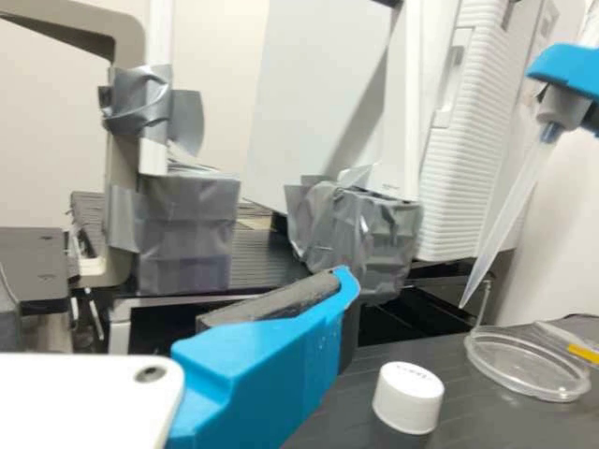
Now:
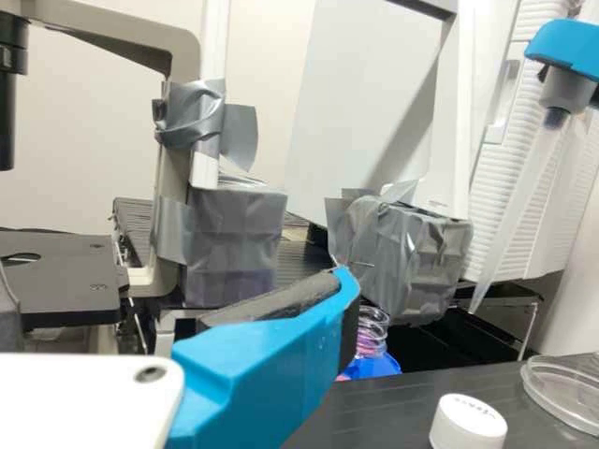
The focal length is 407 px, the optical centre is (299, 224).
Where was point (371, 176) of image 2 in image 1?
[329, 162]
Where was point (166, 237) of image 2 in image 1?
[117, 225]
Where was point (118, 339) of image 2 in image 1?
[72, 330]
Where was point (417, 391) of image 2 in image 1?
[367, 363]
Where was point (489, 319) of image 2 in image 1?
[444, 297]
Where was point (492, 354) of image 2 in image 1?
[451, 331]
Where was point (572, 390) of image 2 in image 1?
[513, 357]
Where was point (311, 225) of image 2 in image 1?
[274, 214]
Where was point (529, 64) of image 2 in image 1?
[472, 50]
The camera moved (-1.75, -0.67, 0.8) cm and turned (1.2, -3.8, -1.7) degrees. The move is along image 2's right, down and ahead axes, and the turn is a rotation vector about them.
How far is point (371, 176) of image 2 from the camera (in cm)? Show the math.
In image 1: (329, 162)
Lens distortion: small
With the camera's turn undone = (329, 162) rotated by (-1.2, 3.8, 1.7) degrees = (358, 172)
Shift in x = 358 - 371 = -13 px
Pixels from centre = 358 - 299 = 59 px
Depth = (focal length · move right - pixels from centre · move ahead) / shift = (407 · (-1.75) - 59 · 0.8) / (-13) = (-712.25 - 47.2) / (-13) = -759.45 / (-13) = 58.4 cm
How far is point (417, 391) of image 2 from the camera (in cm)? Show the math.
In image 1: (367, 363)
Lens distortion: small
With the camera's turn undone = (367, 363) rotated by (-1.2, 3.8, 1.7) degrees = (391, 377)
Shift in x = 391 - 417 = -26 px
Pixels from centre = 391 - 299 = 92 px
Depth = (focal length · move right - pixels from centre · move ahead) / shift = (407 · (-1.75) - 92 · 0.8) / (-26) = (-712.25 - 73.6) / (-26) = -785.85 / (-26) = 30.2 cm
